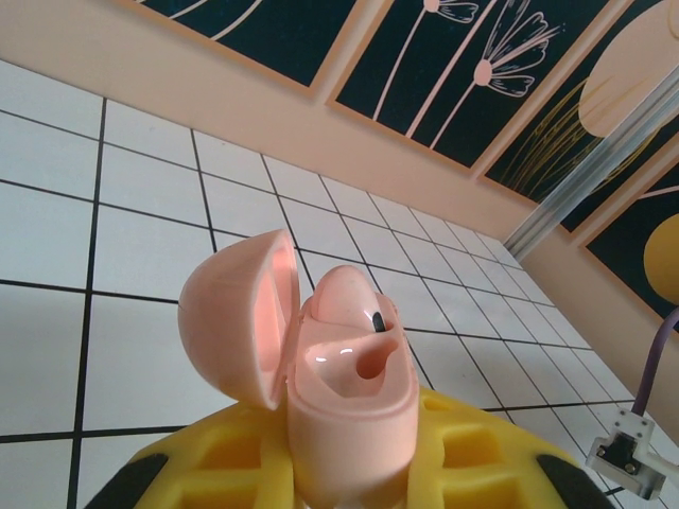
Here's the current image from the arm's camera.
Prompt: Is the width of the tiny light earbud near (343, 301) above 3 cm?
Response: no

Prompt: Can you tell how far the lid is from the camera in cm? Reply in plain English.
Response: 6.2 cm, roughly.

